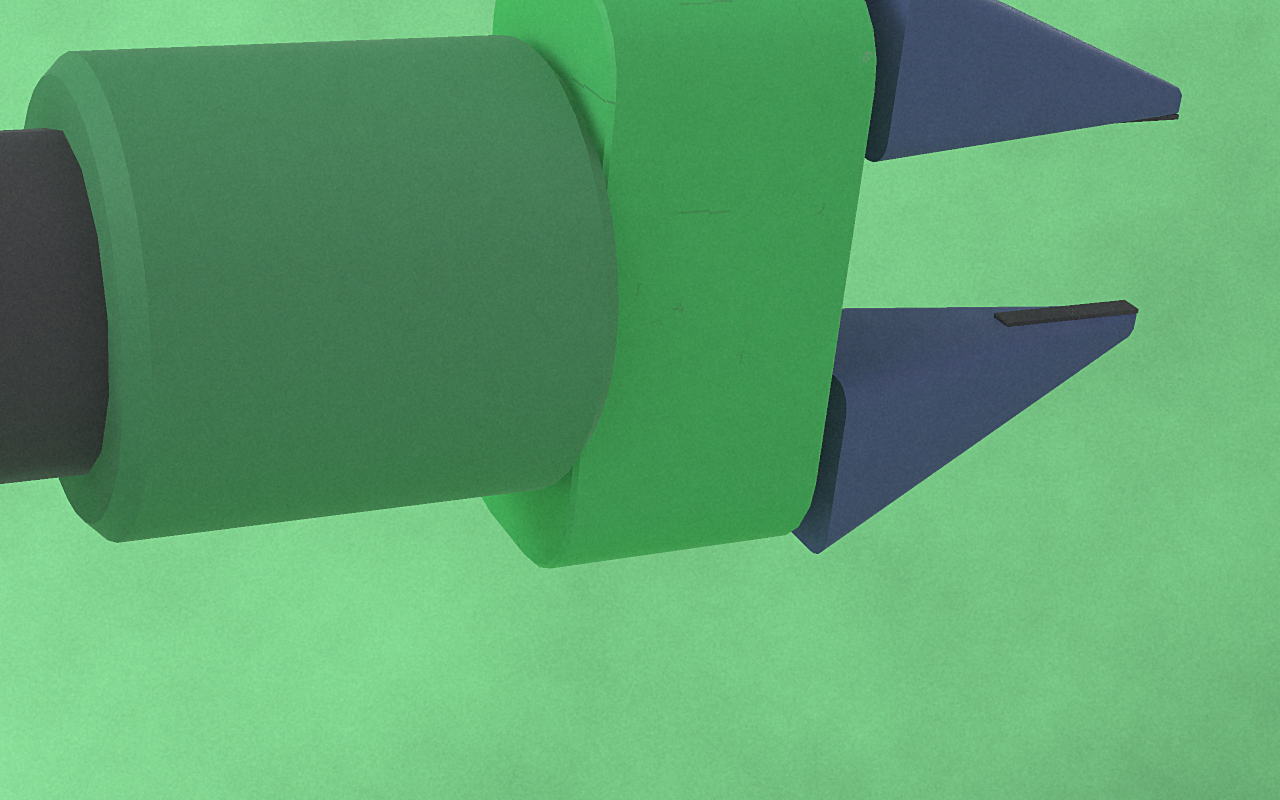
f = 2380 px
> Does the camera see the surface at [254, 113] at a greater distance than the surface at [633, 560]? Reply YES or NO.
NO
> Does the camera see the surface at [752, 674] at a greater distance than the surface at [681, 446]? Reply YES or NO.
YES
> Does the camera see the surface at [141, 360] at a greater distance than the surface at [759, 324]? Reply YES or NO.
NO
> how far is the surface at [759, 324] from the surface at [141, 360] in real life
I get 98 millimetres.
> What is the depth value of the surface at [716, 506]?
I'd say 370 millimetres.
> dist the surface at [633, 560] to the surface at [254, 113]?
I'd say 190 millimetres.
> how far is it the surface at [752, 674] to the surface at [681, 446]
approx 125 millimetres
